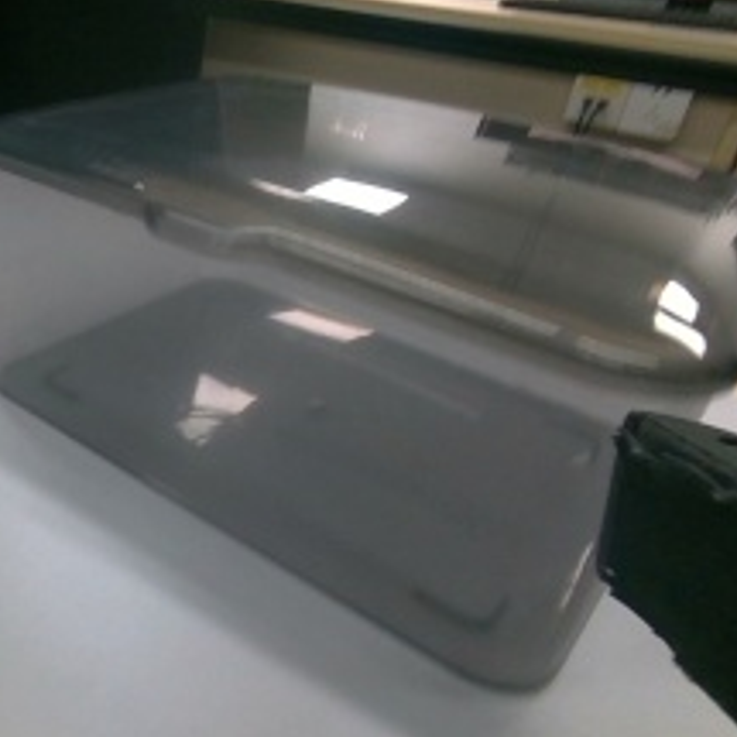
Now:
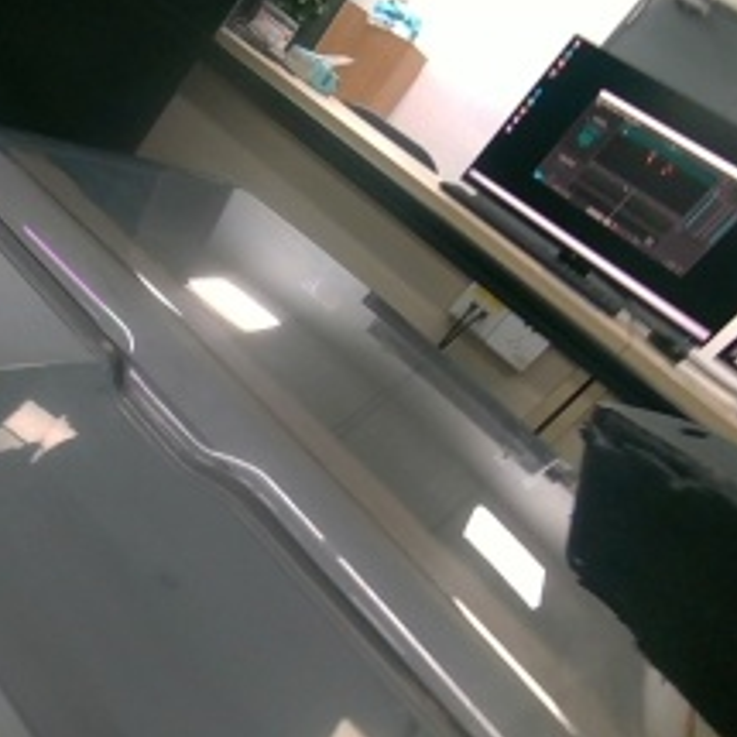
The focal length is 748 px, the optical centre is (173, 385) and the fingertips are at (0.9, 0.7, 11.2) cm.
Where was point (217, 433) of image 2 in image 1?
[240, 220]
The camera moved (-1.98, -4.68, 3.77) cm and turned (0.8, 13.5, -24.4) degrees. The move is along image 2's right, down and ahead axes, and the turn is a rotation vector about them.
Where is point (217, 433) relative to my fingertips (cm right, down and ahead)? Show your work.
Match in image 1: (240, 220)
Lens distortion: small
With the camera's turn undone = (240, 220) rotated by (-0.8, -13.5, 24.4) degrees = (128, 236)
Parallax in y = 236 - 433 = -197 px
Pixels from centre = 236 - 385 = -149 px
Depth = (focal length × move down - pixels from centre × move ahead) / parallax = (748 × (-4.68) - (-149) × 3.77) / (-197) = (-3500.64 - (-561.73)) / (-197) = -2938.91 / (-197) = 14.9 cm
Right of the camera = (x - centre x) × depth / focal length = (217 - 173) × 14.9 / 748 = 0.9 cm
Down from the camera = (y - centre y) × depth / focal length = (433 - 385) × 14.9 / 748 = 1.0 cm
Offset = (right, down, depth) - fingertips = (0.9, 1.0, 14.9) - (0.9, 0.7, 11.2) = (0.0, 0.3, 3.7) cm
Would closing now pinch that exact spot? no
